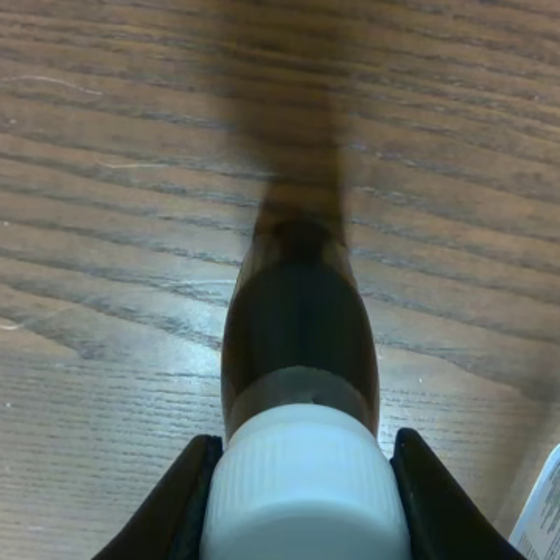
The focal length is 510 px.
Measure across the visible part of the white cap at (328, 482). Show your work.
Actual size ≈ 2.7 cm
Opposite edges: (212, 482), (395, 482)
Size in pixels = 395 − 212 = 183 px
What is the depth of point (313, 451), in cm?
7.3
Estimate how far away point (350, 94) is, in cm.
15.2
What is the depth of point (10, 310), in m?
0.17
